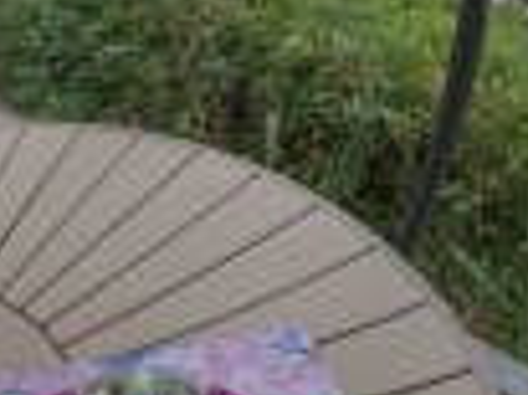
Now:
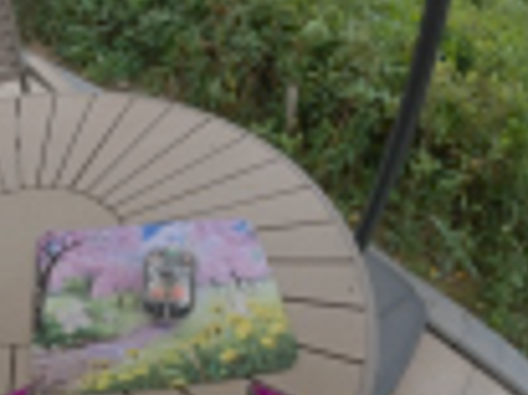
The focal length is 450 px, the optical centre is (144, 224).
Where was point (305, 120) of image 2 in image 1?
[290, 151]
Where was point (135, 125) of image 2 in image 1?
[86, 168]
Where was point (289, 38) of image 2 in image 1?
[264, 59]
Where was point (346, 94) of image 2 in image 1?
[339, 117]
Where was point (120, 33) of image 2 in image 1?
[73, 70]
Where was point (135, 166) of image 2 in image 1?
[87, 237]
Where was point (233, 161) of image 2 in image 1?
[251, 216]
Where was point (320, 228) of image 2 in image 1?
[414, 319]
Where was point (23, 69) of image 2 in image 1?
out of view
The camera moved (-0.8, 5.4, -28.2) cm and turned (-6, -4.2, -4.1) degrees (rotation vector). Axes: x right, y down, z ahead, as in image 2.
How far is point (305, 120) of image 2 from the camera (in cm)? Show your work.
Match in image 1: (290, 151)
Lens distortion: too large to triangulate
Depth: about 181.9 cm
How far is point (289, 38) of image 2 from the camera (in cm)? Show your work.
Match in image 1: (264, 59)
Lens distortion: too large to triangulate
Depth: about 180.6 cm
